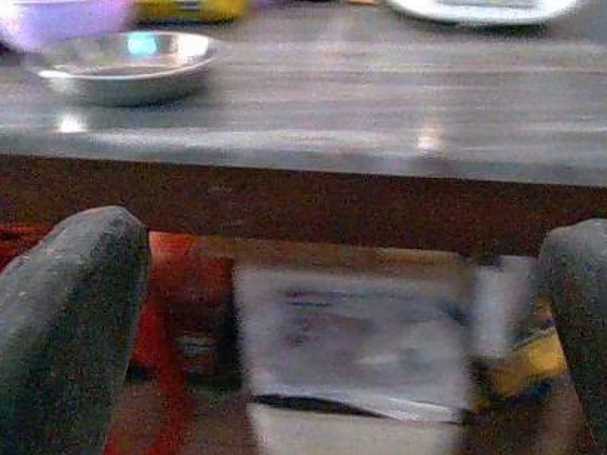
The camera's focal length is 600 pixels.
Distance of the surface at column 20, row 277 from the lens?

72mm

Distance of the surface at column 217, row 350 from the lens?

1117mm

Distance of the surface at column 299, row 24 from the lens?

758mm

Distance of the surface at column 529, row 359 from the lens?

881mm

